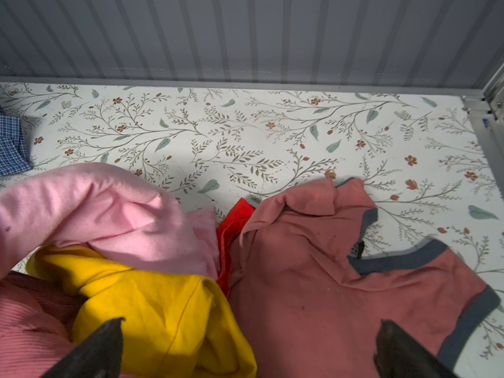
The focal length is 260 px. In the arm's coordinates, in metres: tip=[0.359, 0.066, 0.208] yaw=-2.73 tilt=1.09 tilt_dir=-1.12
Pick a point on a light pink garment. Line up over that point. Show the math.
Light pink garment: pixel (89, 203)
Where the gripper would land: (260, 361)
Gap right in the image ~ -0.131 m
Gap up in the image ~ 0.097 m
Image right, in the arm's axes = (cos(yaw), sin(yaw)) = (cos(-2.73), sin(-2.73)) = (-0.916, -0.400)
Image up, in the arm's axes = (-sin(yaw), cos(yaw)) = (0.400, -0.916)
Move = gap right * image right + gap up * image up = -0.131 * (-0.916, -0.400) + 0.097 * (0.400, -0.916) = (0.159, -0.036) m
New position = tip + move = (0.359, 0.066) + (0.159, -0.036) = (0.518, 0.030) m
Length of the move = sqrt(0.159**2 + (-0.036)**2) = 0.163 m
Already lined up (within 0.02 m)? 0.163 >= 0.02, so no
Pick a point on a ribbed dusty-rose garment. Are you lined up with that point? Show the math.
Ribbed dusty-rose garment: pixel (23, 343)
Where the gripper would land: (260, 361)
Gap right in the image ~ -0.127 m
Gap up in the image ~ 0.003 m
Image right, in the arm's axes = (cos(yaw), sin(yaw)) = (cos(-2.73), sin(-2.73)) = (-0.916, -0.400)
Image up, in the arm's axes = (-sin(yaw), cos(yaw)) = (0.400, -0.916)
Move = gap right * image right + gap up * image up = -0.127 * (-0.916, -0.400) + 0.003 * (0.400, -0.916) = (0.118, 0.048) m
New position = tip + move = (0.359, 0.066) + (0.118, 0.048) = (0.477, 0.114) m
Length of the move = sqrt(0.118**2 + 0.048**2) = 0.127 m
Lined up (within 0.02 m)? 0.127 >= 0.02, so no
